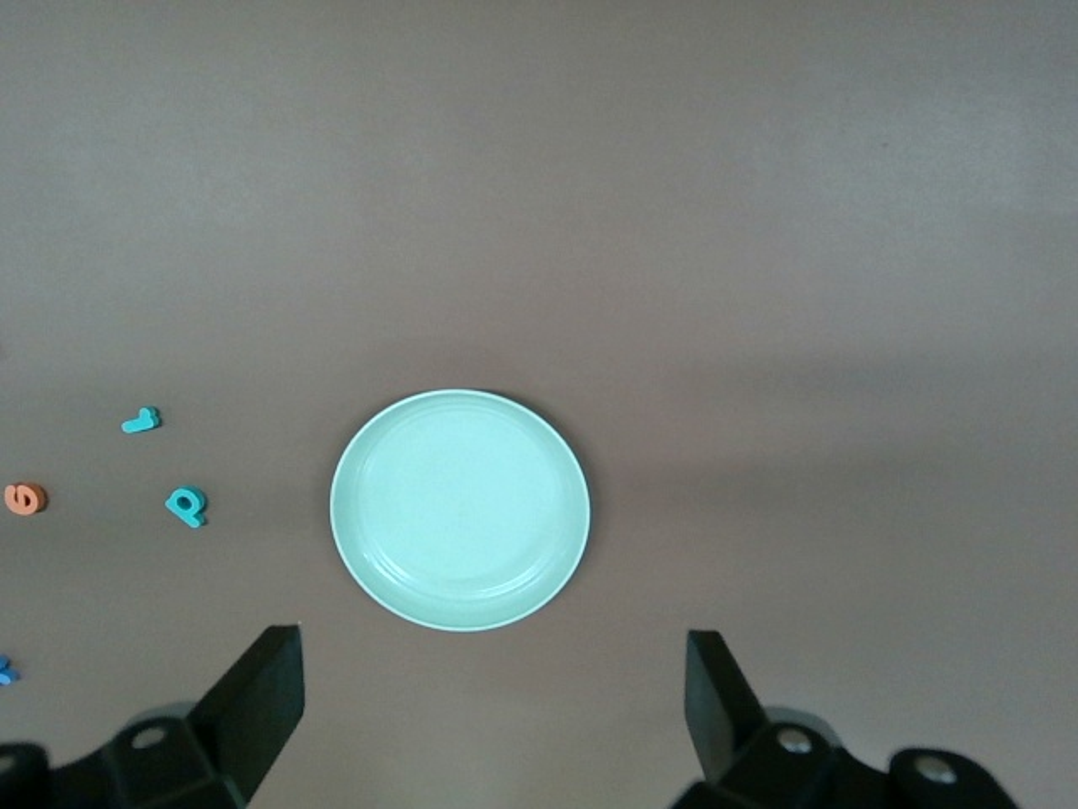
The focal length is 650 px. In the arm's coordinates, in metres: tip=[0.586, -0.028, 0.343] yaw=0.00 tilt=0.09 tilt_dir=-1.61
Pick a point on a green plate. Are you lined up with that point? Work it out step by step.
Green plate: at (458, 511)
Spot straight below the gripper: (525, 392)
Offset right in the picture ≈ -0.055 m
Offset up in the picture ≈ -0.095 m
Picture right, in the arm's axes = (cos(yaw), sin(yaw)) = (cos(0.00), sin(0.00)) = (1.000, 0.000)
Picture up, in the arm's axes = (-sin(yaw), cos(yaw)) = (0.000, 1.000)
Move = offset right · picture right + offset up · picture up = -0.055 · (1.000, 0.000) + (-0.095) · (0.000, 1.000) = (-0.055, -0.095) m
New position = tip + move = (0.586, -0.028) + (-0.055, -0.095) = (0.531, -0.123) m
Length of the move = √((-0.055)² + (-0.095)²) = 0.110 m
Lined up (within 0.02 m)? 0.110 ≥ 0.02, so no
